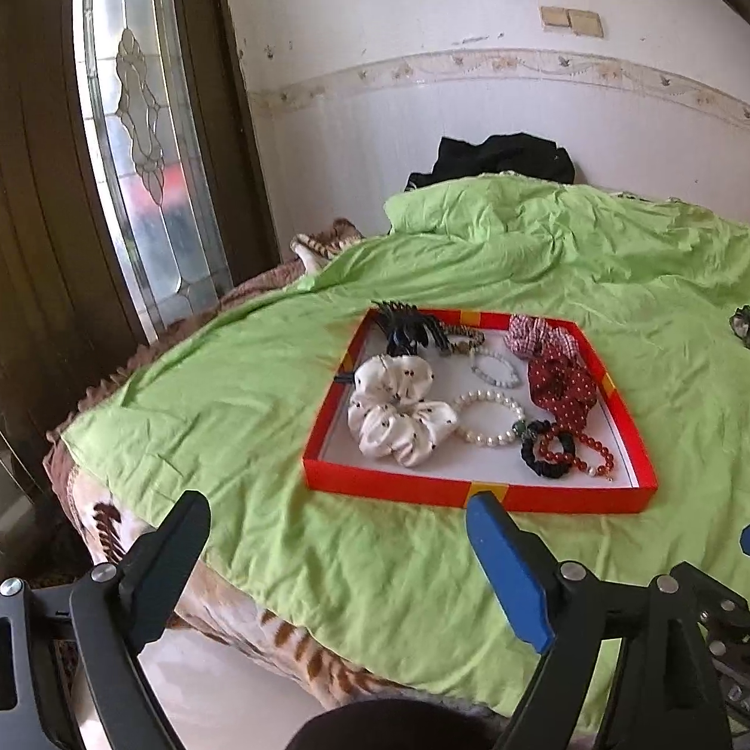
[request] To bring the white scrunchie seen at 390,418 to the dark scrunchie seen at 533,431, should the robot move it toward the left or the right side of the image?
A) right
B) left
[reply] A)
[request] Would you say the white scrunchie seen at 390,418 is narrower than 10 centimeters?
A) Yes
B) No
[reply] A)
